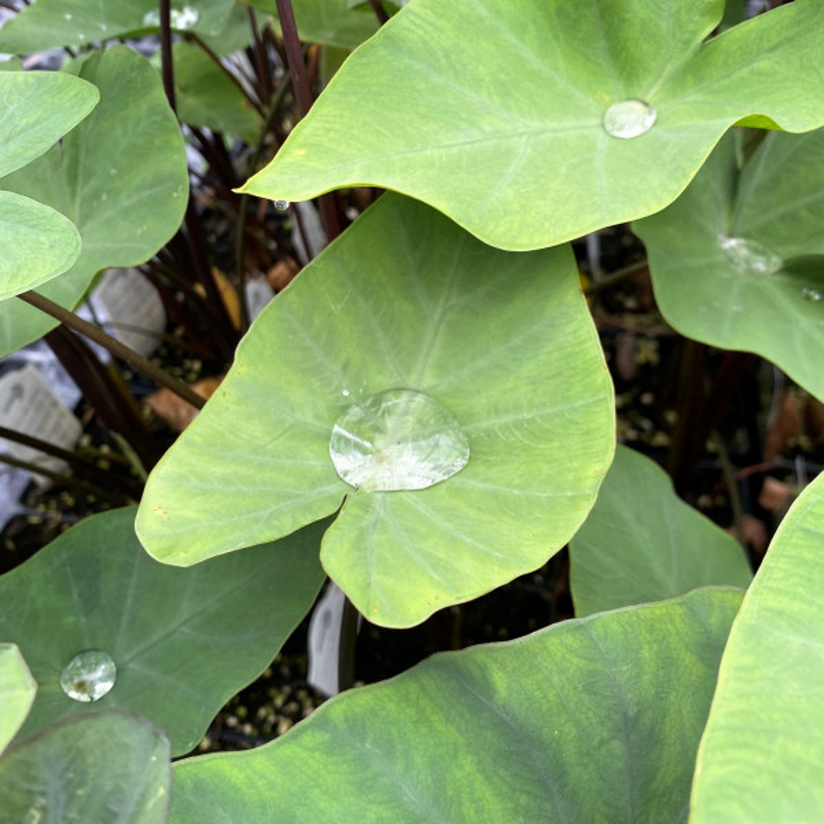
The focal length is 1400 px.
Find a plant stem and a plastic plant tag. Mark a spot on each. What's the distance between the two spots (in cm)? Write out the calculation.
Plant stem: pixel (113, 346), depth ≈ 58.1 cm
Plastic plant tag: pixel (326, 640), depth ≈ 66.1 cm
Difference across the image ≈ 15.9 cm
Depth difference = 66.1 − 58.1 = 8.0 cm
Distance = √(difference across the image² + depth difference²) = √(15.9² + 8.0²) = 17.8 cm
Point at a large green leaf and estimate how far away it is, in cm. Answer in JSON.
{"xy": [496, 734], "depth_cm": 49.0}
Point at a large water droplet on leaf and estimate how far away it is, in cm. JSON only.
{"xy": [397, 442], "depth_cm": 56.0}
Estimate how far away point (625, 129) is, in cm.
56.9
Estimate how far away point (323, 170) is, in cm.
51.7
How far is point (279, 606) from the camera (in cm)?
58.1
